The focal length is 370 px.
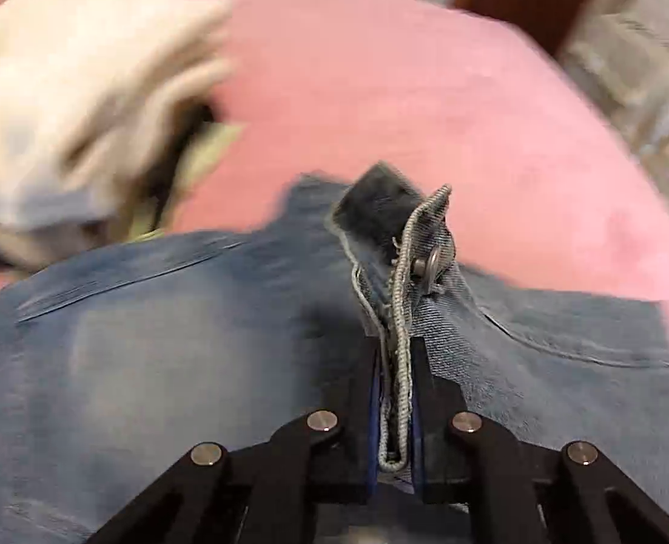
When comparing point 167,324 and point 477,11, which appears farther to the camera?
point 477,11

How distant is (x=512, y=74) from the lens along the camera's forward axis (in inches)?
26.21

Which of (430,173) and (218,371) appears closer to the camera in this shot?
(218,371)

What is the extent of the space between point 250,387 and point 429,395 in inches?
6.13

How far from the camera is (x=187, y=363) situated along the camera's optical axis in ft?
0.714

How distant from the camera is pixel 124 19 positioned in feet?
0.750

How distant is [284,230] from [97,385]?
0.564ft

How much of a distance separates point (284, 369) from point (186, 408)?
68 millimetres

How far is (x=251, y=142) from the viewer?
0.366m

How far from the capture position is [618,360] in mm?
230

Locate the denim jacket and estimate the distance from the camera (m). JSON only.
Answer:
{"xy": [144, 360], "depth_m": 0.212}

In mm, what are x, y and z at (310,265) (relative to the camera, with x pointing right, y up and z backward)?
(-17, 5, -270)

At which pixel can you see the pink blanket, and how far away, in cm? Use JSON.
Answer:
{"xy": [448, 85], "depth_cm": 54.7}

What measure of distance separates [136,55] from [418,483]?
0.891 ft

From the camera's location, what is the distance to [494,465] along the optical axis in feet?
0.197

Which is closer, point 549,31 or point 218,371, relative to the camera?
point 218,371

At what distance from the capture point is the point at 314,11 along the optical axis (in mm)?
670

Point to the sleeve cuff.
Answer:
(418, 261)

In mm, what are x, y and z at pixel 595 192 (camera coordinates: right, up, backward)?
(385, 117, -446)

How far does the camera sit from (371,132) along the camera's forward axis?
41.4cm
